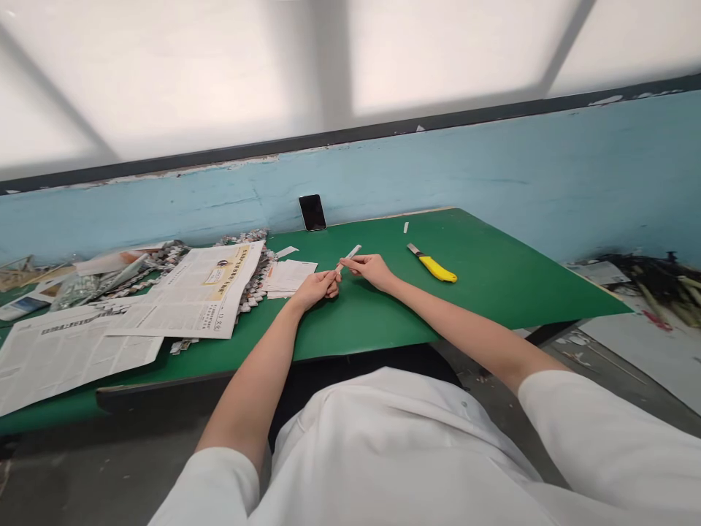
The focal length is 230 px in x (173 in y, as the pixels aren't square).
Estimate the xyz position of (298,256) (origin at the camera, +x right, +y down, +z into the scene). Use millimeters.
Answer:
(-170, -28, 709)

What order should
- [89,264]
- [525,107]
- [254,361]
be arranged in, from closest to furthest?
[254,361] < [89,264] < [525,107]

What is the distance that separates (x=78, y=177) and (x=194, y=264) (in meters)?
0.48

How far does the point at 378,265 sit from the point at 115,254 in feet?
2.88

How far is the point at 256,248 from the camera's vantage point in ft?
2.14

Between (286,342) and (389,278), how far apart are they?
0.27 metres

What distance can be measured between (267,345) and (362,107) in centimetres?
81.1

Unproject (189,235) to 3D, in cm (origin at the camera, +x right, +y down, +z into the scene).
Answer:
(-63.4, -14.6, 81.8)

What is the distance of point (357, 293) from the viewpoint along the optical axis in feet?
1.86

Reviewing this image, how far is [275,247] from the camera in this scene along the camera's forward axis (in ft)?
2.49

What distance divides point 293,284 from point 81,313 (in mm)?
546

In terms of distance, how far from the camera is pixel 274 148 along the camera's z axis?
2.108 ft

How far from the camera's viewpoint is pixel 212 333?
461 mm

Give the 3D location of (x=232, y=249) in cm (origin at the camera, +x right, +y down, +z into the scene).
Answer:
(-38.3, -5.9, 68.9)

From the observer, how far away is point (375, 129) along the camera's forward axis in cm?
68.1

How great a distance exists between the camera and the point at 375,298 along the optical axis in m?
0.55

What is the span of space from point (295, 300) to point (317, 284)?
0.07 metres

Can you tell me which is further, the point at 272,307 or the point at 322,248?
the point at 322,248

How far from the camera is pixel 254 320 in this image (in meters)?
0.51

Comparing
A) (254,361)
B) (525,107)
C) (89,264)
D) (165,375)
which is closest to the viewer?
(254,361)

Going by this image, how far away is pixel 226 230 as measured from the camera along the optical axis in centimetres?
83.3

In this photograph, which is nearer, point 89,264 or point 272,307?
point 272,307
